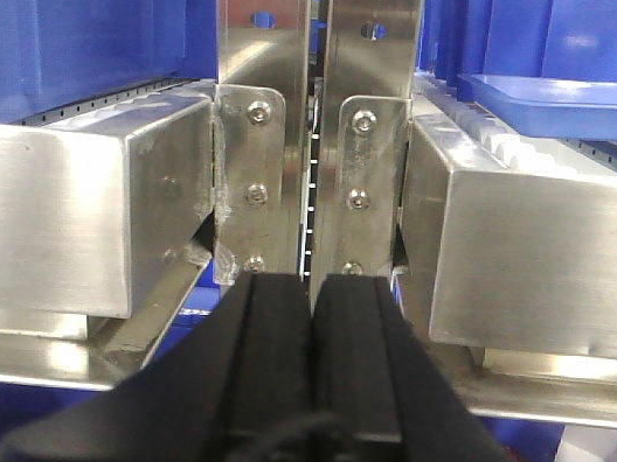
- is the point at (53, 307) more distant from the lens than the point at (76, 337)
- No
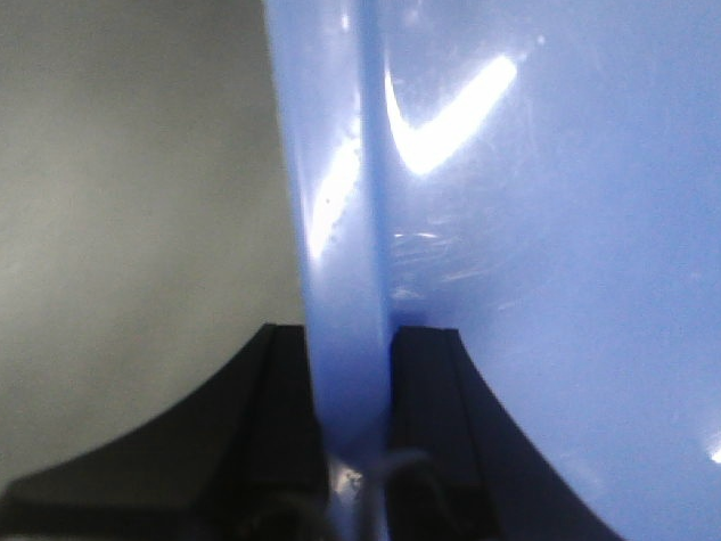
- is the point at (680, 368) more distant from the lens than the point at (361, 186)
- Yes
